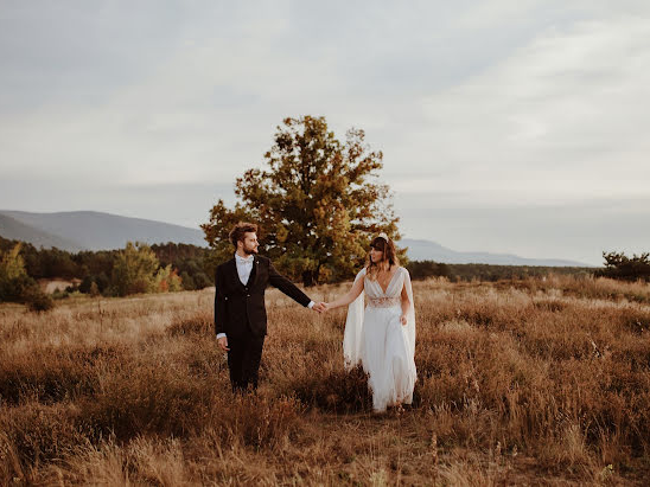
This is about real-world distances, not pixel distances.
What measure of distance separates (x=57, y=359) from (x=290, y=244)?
14.9 meters

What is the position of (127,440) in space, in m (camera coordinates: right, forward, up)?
(-2.01, 4.41, -2.00)

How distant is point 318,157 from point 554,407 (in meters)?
20.3

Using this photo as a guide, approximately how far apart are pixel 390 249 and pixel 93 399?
427 centimetres

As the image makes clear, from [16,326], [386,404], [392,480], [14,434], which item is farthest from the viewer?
[16,326]

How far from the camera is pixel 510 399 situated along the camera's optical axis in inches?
193

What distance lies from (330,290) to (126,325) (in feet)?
29.9

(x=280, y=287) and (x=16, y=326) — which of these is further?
(x=16, y=326)

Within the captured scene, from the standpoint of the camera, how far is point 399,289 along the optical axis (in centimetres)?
581

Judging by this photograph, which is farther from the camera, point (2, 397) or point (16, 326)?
point (16, 326)

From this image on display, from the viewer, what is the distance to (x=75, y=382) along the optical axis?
265 inches

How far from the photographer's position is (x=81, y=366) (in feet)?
22.9

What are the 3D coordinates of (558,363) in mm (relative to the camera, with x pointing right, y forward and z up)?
(3614, 6914, -1861)

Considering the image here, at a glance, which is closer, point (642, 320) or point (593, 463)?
point (593, 463)

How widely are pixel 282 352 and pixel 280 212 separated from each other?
50.7 feet

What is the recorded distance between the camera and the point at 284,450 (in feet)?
14.0

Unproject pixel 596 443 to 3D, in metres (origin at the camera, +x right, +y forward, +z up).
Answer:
(2.70, 4.45, -2.00)

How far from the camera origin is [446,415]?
190 inches

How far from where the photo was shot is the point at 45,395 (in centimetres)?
644

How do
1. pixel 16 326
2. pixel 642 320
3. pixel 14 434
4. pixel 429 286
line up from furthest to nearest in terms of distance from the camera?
pixel 429 286 → pixel 16 326 → pixel 642 320 → pixel 14 434

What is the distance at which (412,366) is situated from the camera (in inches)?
221

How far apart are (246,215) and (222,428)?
59.5ft

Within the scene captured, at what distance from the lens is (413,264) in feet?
173
